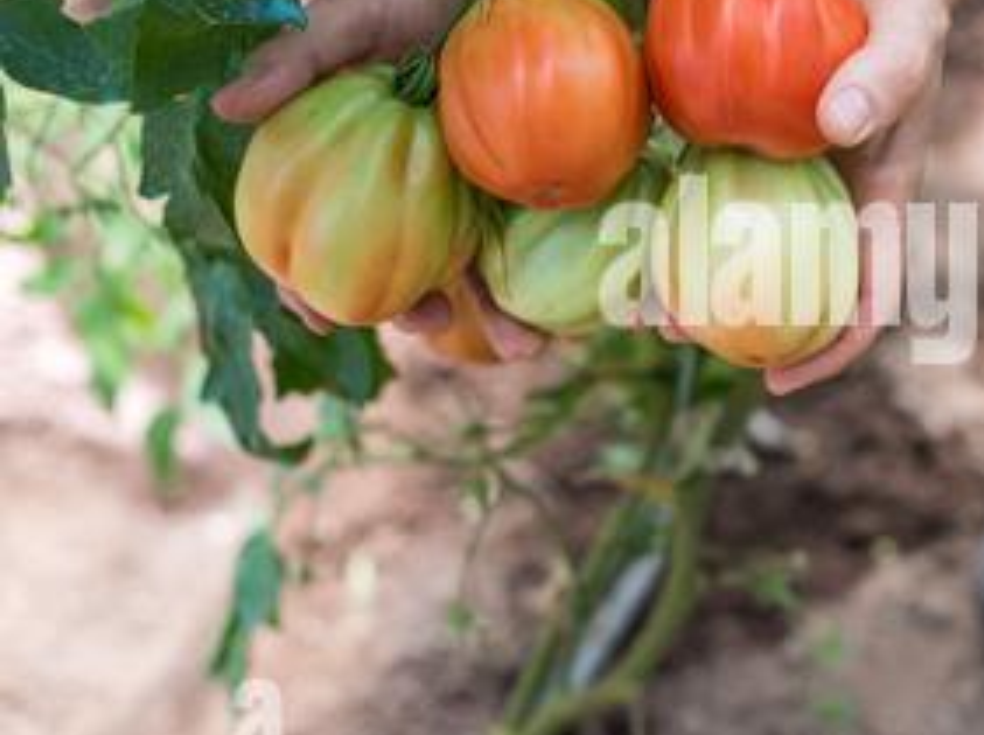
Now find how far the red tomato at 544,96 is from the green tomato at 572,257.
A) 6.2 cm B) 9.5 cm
B

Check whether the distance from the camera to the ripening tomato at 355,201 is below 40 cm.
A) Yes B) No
B

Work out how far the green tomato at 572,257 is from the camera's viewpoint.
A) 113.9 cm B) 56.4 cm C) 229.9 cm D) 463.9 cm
A

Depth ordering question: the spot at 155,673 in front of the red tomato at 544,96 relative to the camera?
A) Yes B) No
B

